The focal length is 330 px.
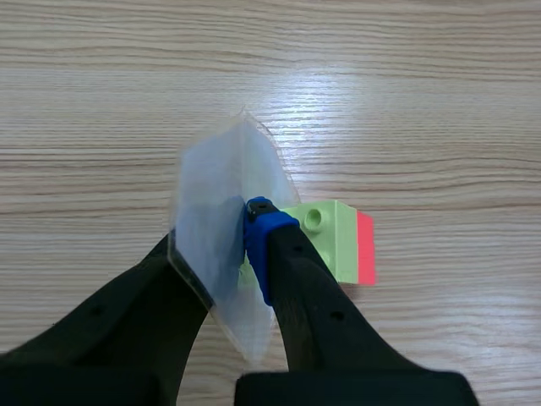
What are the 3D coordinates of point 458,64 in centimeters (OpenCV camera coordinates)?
(12.4, -9.3, 22.2)

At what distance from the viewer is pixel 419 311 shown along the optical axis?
0.177 m

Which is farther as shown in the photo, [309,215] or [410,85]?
[410,85]

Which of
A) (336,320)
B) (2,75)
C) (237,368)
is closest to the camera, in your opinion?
(336,320)

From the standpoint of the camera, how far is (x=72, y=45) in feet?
0.639

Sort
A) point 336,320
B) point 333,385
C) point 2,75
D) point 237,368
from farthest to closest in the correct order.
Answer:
point 2,75
point 237,368
point 336,320
point 333,385

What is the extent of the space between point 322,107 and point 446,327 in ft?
0.468

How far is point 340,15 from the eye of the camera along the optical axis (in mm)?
221

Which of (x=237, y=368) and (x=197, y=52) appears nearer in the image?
(x=237, y=368)

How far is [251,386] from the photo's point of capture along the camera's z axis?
43mm

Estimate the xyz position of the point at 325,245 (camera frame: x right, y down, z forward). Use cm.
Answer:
(2.1, 1.9, 14.0)

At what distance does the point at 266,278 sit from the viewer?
4.32 inches

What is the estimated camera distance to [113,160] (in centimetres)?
18.0

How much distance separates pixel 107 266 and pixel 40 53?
0.437ft

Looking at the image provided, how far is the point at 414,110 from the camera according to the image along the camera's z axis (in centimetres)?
20.9

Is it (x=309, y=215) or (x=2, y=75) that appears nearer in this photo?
(x=309, y=215)

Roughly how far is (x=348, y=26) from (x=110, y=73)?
154mm

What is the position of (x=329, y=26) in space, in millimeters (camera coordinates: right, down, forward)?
(36, -116, 218)

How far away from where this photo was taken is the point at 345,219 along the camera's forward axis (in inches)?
5.78

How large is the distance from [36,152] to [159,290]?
0.148 metres

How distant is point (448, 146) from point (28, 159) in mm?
243

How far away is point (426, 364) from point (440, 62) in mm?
189

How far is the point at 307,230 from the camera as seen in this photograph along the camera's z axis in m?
0.143
